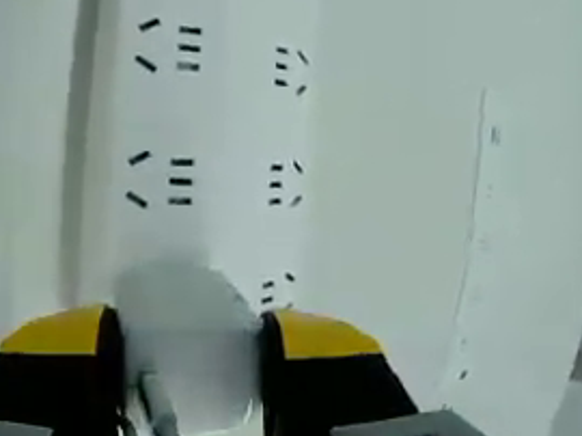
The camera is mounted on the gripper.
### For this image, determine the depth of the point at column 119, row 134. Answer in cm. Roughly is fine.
14

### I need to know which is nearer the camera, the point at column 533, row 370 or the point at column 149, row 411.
point at column 149, row 411

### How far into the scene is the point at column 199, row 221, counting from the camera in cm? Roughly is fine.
15

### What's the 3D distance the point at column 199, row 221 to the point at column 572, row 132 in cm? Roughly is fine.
57

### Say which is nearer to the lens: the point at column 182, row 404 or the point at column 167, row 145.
point at column 182, row 404

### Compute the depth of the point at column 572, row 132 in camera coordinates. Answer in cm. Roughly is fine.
53

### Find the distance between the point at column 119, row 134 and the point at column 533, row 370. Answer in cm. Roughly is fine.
61

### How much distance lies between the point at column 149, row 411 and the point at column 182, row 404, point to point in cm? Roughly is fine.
1

